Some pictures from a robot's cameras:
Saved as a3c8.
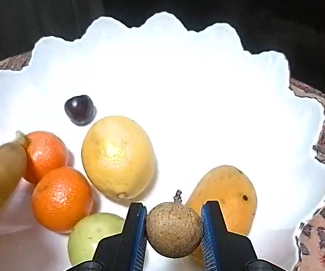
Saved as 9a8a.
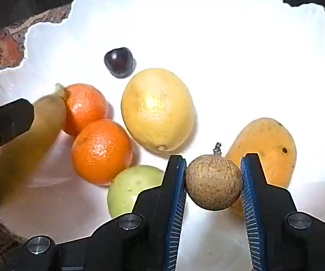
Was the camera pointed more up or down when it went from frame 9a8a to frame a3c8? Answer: up
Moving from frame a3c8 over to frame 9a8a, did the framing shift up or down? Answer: down
